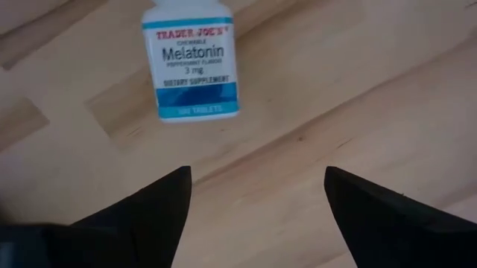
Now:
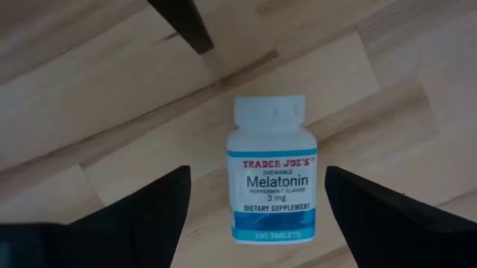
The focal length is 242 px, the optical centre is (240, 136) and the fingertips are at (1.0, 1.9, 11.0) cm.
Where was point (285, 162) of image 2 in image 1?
[197, 30]
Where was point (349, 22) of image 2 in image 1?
out of view
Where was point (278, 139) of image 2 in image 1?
[189, 7]
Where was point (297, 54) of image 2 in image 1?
out of view
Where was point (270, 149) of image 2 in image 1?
[181, 17]
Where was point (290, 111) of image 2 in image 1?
out of view
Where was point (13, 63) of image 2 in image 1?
out of view
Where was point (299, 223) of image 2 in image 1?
[220, 97]
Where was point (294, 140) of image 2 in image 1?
[206, 8]
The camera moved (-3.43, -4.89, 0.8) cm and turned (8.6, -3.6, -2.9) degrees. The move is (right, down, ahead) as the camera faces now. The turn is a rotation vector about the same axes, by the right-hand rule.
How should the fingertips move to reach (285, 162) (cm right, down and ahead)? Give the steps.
In image 1: (197, 30)
Lens distortion: small
Without the rotation = (197, 30) rotated by (-8.6, 3.6, 2.9) degrees = (219, 70)
Disparity in y = 70 - 162 = -92 px
Pixels from centre = 70 - 136 = -66 px
Depth = (focal length · move down - pixels from centre · move ahead) / disparity = (242 · (-4.89) - (-66) · 0.8) / (-92) = (-1183.38 - (-52.8)) / (-92) = -1130.58 / (-92) = 12.3 cm
Right of the camera = (x - centre x) · depth / focal length = (285 - 240) · 12.3 / 242 = 2.3 cm
Down from the camera = (y - centre y) · depth / focal length = (162 - 136) · 12.3 / 242 = 1.3 cm
From the fingertips = (right, down, depth) - fingertips = (2.3, 1.3, 12.3) - (1.0, 1.9, 11.0) = (1.3, -0.6, 1.3) cm
Between the fingers? maybe
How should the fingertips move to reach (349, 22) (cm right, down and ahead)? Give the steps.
In image 1: out of view, so can't triangulate
Depth by eye ≈ 14.7 cm
Right of the camera = (x - centre x) · depth / focal length = (349 - 240) · 14.7 / 242 = 6.6 cm
Down from the camera = (y - centre y) · depth / focal length = (22 - 136) · 14.7 / 242 = -6.9 cm
From the fingertips = (right, down, depth) - fingertips = (6.6, -6.9, 14.7) - (1.0, 1.9, 11.0) = (5.6, -8.8, 3.7) cm
Between the fingers? no
